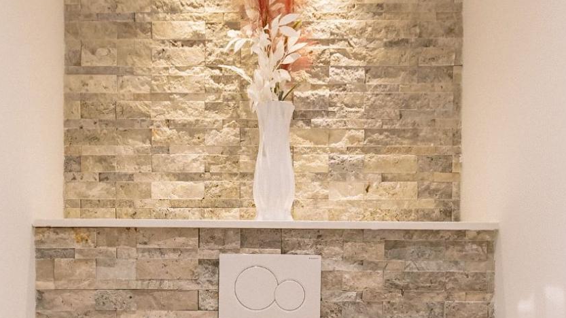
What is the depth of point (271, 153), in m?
1.861
